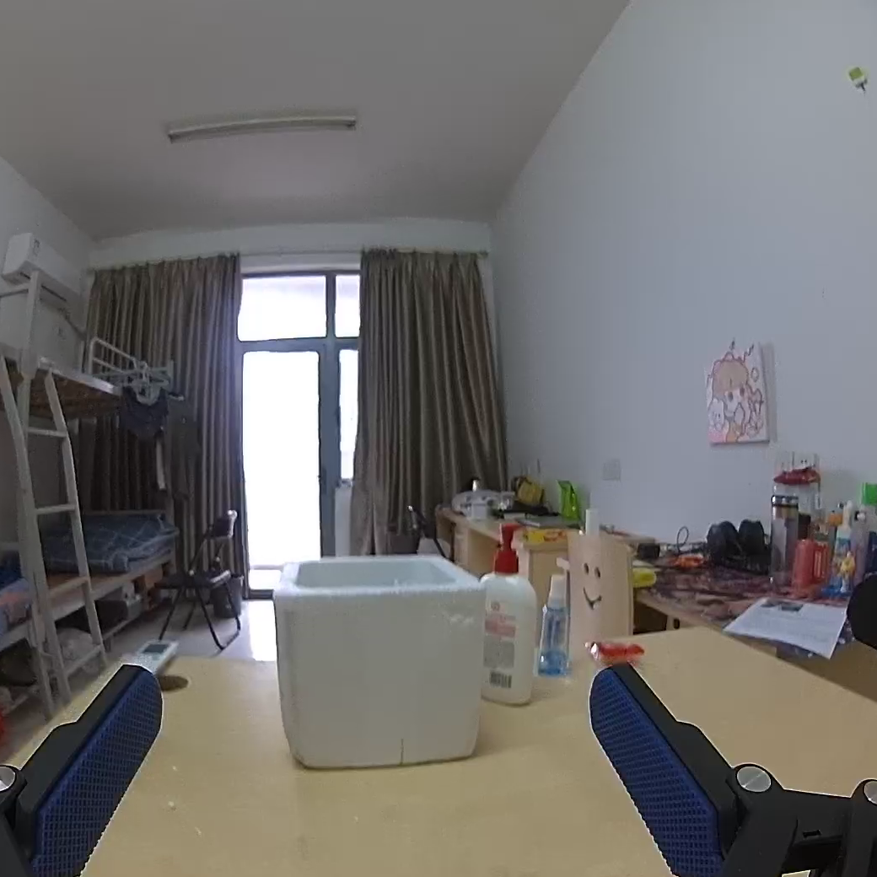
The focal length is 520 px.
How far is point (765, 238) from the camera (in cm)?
105.1
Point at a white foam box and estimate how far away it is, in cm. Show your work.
Position in the image: (377, 638)
Endpoints: (277, 664), (481, 659)
Size in the image = sqrt((481 - 277)**2 + (664 - 659)**2) = 204 px
Real size ~ 17.0 cm
Distance = focal length * real size / size in the image = 520 * 17.0 / 204 = 43.3 cm
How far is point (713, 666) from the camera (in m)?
0.578
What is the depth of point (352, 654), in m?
0.407
